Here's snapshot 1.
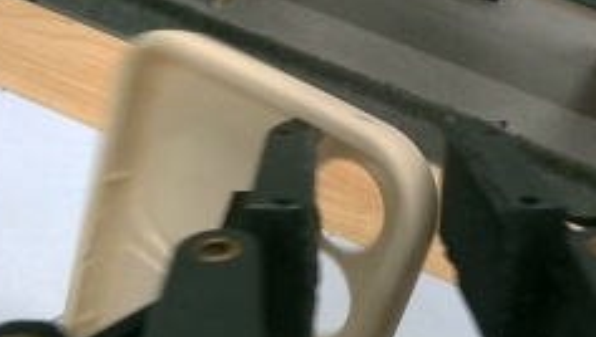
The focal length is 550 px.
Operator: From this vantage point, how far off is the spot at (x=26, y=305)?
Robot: Close to 23.8 cm.
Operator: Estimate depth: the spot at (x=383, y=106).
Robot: It's 135.9 cm away.
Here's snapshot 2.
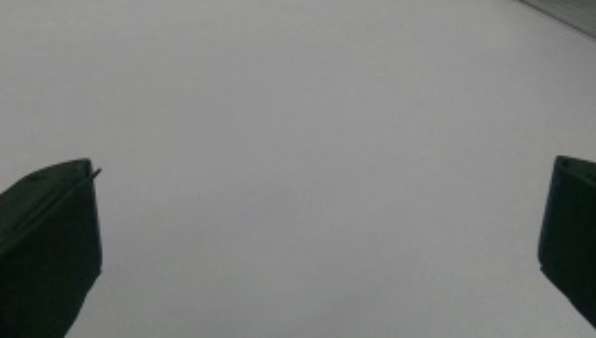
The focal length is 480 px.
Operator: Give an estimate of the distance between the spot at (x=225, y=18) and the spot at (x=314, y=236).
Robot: It comes to 19.1 cm.
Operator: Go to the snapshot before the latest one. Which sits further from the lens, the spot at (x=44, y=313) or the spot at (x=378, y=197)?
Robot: It's the spot at (x=378, y=197).
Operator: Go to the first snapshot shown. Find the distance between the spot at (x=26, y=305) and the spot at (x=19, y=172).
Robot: Roughly 7.4 cm.
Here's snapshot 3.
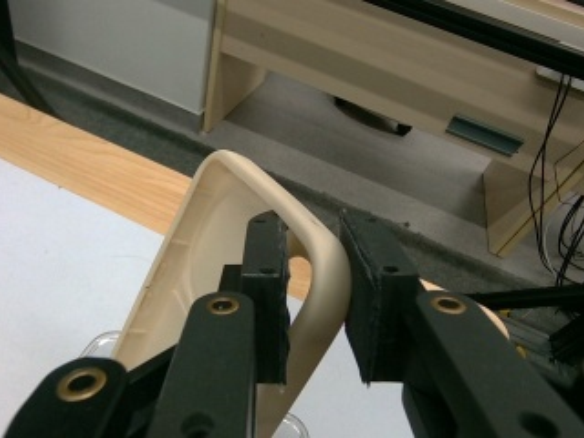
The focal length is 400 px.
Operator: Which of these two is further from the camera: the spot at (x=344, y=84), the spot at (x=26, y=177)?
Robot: The spot at (x=344, y=84) is further.
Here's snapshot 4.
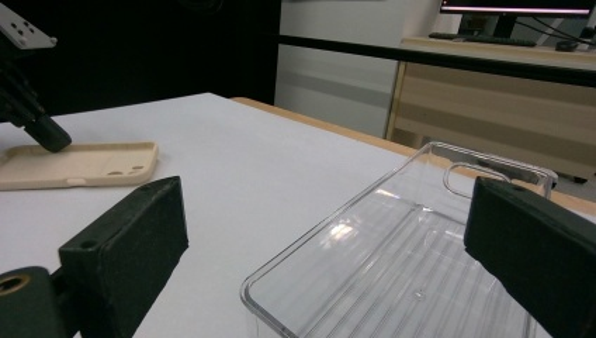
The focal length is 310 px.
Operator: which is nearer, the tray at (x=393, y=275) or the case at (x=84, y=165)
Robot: The tray, by the look of it.
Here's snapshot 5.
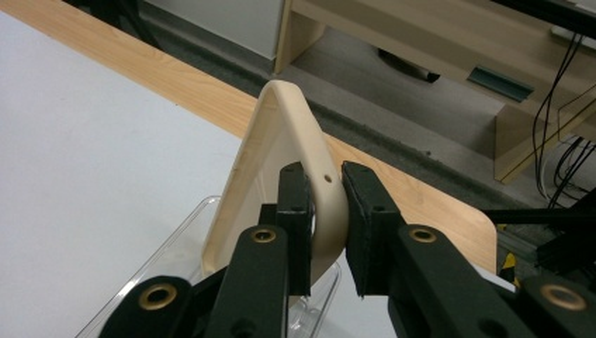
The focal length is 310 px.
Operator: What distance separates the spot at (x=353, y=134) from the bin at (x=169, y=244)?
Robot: They're about 127.2 cm apart.
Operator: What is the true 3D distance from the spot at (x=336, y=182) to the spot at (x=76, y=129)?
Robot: About 31.7 cm apart.
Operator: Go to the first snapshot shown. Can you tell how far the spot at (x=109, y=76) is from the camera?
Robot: About 36.6 cm.
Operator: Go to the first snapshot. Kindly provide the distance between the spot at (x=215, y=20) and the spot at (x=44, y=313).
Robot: Estimated: 132.2 cm.
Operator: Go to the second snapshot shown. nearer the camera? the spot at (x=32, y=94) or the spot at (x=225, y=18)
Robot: Should be the spot at (x=32, y=94).
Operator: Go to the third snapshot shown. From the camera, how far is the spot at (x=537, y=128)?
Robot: It's roughly 114.3 cm from the lens.
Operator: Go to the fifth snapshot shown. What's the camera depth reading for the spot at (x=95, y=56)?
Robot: Estimated at 41.7 cm.
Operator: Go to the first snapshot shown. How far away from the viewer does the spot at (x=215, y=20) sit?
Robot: 147.1 cm or so.
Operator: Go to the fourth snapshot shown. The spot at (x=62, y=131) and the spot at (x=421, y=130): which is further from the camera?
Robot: The spot at (x=421, y=130) is the more distant one.
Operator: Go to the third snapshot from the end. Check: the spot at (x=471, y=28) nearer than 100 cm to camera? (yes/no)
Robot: Yes.
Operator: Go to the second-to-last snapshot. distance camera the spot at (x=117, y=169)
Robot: Roughly 34.8 cm from the viewpoint.
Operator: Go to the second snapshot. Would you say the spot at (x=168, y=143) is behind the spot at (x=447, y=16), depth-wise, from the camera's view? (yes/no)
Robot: No.
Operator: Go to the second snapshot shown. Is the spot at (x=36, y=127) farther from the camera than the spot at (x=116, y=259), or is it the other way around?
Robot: It's the spot at (x=36, y=127).
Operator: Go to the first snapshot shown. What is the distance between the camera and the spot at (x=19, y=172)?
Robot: That's 28.0 cm.
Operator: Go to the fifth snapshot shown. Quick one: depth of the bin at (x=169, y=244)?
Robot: It's roughly 17.7 cm from the lens.
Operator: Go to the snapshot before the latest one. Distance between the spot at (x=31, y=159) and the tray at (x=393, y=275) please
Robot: Around 41.7 cm, point to point.
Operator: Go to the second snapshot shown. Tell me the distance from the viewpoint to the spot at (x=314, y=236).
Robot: Approximately 19.6 cm.
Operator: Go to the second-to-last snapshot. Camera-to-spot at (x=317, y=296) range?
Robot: Looks like 19.7 cm.
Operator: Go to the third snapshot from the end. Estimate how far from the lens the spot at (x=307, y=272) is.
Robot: Roughly 34.2 cm.
